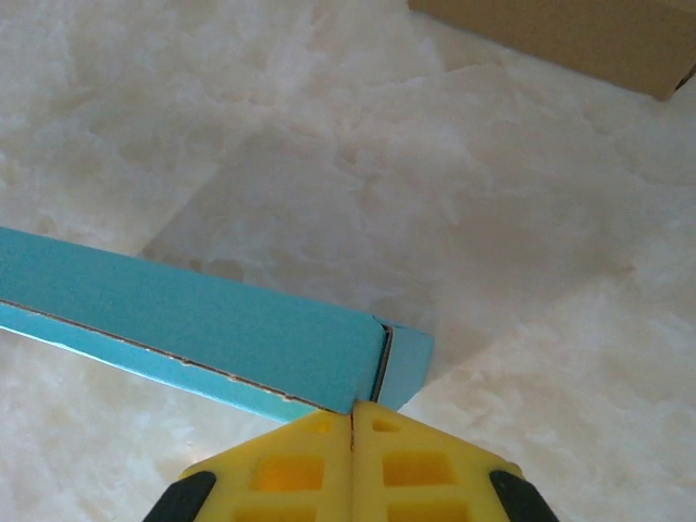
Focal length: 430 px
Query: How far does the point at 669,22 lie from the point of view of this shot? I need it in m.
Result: Around 0.175 metres.
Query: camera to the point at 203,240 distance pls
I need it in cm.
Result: Around 26.8 centimetres.
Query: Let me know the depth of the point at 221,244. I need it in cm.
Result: Around 26.4 centimetres.
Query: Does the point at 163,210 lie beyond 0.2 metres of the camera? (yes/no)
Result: Yes.
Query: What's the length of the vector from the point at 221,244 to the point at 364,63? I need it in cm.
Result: Around 14.1 centimetres.
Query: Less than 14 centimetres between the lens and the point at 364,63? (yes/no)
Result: No.
